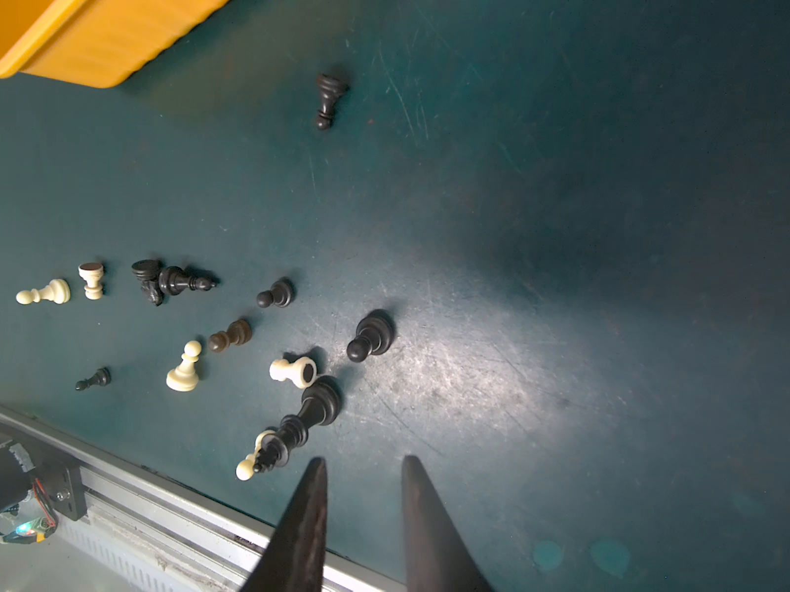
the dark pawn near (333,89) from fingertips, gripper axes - 0.012m left, then 0.098m up, then 0.132m forward
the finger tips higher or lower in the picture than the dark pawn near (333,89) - lower
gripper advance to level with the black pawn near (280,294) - 0.121m
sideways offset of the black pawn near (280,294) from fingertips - 0.047m left
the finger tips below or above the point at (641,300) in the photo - below
